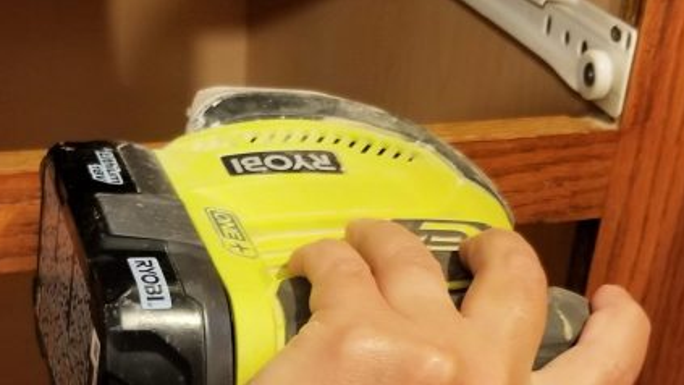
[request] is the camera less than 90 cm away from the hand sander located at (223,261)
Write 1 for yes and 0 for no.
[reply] 1
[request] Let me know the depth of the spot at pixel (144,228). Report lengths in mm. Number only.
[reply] 561
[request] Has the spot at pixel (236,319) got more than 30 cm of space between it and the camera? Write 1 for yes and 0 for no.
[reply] 1
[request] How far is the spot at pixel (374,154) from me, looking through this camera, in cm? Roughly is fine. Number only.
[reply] 62
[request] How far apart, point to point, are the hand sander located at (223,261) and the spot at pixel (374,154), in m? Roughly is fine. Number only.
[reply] 0.09
